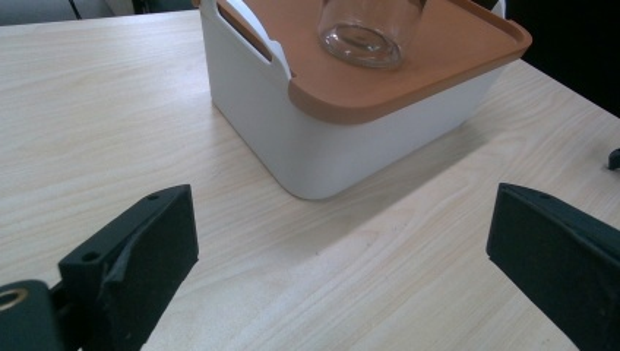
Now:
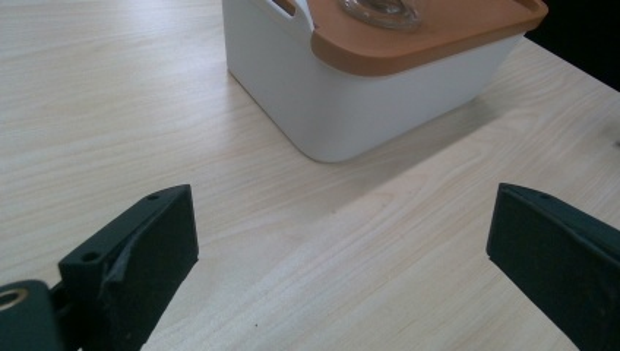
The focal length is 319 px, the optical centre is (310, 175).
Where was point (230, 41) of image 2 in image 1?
[212, 75]
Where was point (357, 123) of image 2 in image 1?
[340, 163]
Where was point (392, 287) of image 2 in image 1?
[376, 335]
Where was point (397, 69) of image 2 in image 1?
[377, 116]
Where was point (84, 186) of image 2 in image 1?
[58, 235]
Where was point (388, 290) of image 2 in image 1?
[372, 339]
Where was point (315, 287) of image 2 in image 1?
[296, 339]
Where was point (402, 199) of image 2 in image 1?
[388, 237]
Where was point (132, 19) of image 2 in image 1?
[115, 48]
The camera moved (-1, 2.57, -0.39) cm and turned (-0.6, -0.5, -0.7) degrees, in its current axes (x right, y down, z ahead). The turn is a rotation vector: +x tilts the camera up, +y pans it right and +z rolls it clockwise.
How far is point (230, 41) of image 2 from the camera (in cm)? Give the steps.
Same point in image 1: (212, 75)
Lens distortion: small
With the camera's turn undone = (212, 75) rotated by (0.6, 0.5, 0.7) degrees = (216, 70)
Shift in y = 70 - 41 = 29 px
Pixels from centre = 70 - 175 = -105 px
Depth = (focal length · move down - pixels from centre · move ahead) / shift = (319 · 2.57 - (-105) · (-0.39)) / 29 = (819.83 - 40.95) / 29 = 778.88 / 29 = 26.9 cm
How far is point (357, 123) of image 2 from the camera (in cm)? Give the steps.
Same point in image 1: (340, 163)
Lens distortion: small
With the camera's turn undone = (340, 163) rotated by (0.6, 0.5, 0.7) degrees = (343, 160)
Shift in y = 160 - 123 = 37 px
Pixels from centre = 160 - 175 = -15 px
Depth = (focal length · move down - pixels from centre · move ahead) / shift = (319 · 2.57 - (-15) · (-0.39)) / 37 = (819.83 - 5.85) / 37 = 813.98 / 37 = 22.0 cm
